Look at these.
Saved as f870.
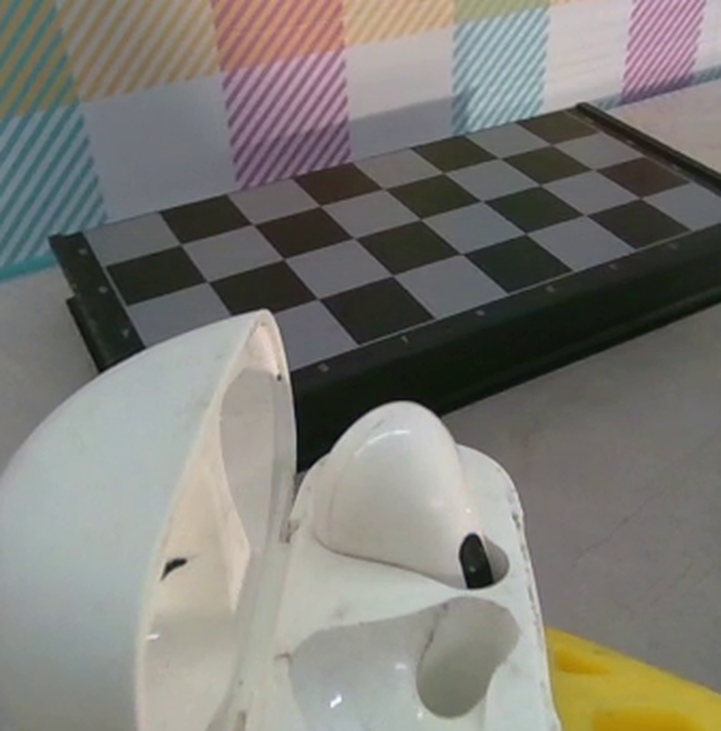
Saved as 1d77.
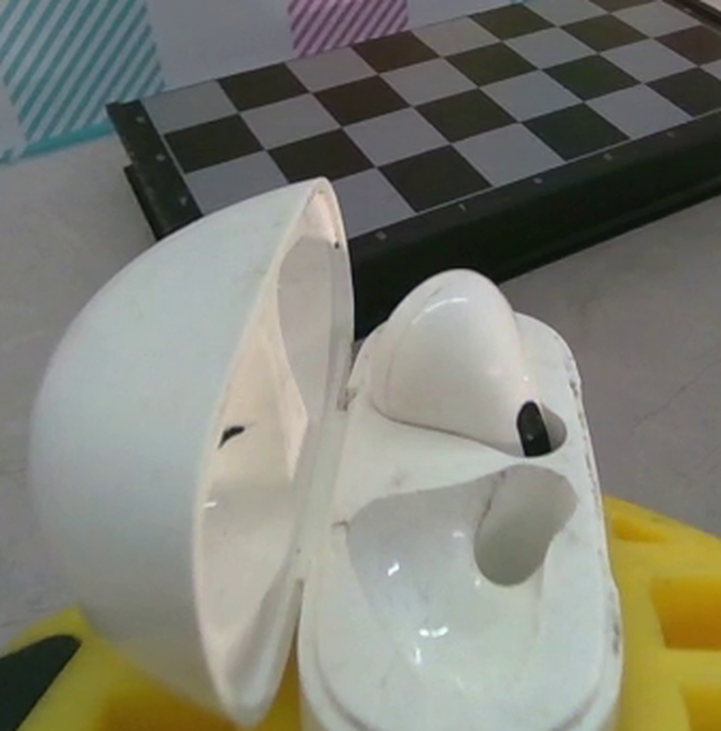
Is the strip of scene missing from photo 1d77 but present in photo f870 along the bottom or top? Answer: Top
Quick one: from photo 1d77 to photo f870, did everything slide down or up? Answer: Down
